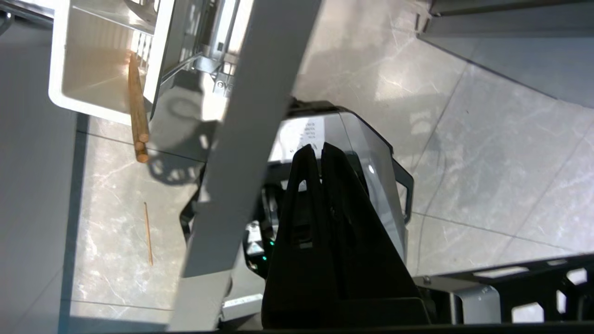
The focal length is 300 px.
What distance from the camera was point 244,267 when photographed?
2.438 ft

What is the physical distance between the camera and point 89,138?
31.84 inches

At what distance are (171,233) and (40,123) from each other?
1.673 feet

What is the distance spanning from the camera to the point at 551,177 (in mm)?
1250

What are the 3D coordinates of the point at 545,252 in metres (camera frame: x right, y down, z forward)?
(1.252, 0.411, 1.499)

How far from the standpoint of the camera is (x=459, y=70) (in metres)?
0.956

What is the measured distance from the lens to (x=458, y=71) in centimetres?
95.6

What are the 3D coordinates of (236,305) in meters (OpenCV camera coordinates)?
(-0.153, 0.350, 0.779)

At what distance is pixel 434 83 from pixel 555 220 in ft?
3.302

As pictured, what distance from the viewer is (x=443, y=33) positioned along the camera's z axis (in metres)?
0.719

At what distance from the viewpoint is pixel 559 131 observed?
1.146 metres

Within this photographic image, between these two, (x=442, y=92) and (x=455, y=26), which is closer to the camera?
(x=455, y=26)

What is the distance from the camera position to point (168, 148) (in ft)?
2.819

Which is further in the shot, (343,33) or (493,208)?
(493,208)

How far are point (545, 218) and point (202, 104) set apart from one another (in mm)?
1550

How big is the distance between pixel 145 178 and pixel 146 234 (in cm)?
20.1

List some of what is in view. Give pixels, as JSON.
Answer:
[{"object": "white caddy", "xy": [70, 99]}]

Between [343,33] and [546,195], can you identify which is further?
[546,195]
